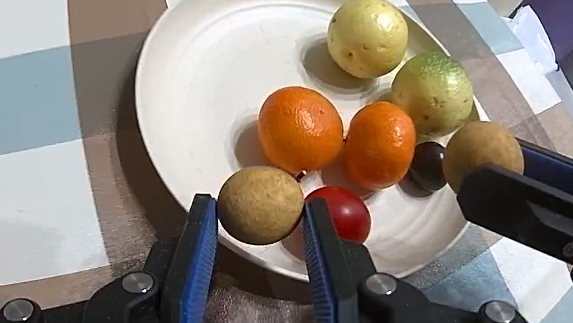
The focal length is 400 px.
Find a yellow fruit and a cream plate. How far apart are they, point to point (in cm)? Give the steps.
Yellow fruit: pixel (366, 37), depth: about 20.7 cm
Cream plate: pixel (200, 68), depth: about 21.3 cm
Gap across the image: about 9.1 cm
Depth gap = 21.3 - 20.7 = 0.6 cm
Distance = sqrt(gap across the image^2 + depth gap^2) = sqrt(9.1^2 + 0.6^2) = 9.1 cm
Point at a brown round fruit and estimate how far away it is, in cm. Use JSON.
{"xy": [261, 205], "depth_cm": 11.1}
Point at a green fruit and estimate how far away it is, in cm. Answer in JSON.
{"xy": [433, 94], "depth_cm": 19.4}
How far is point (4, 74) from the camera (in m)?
0.192
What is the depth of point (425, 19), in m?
0.306
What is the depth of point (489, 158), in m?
0.107
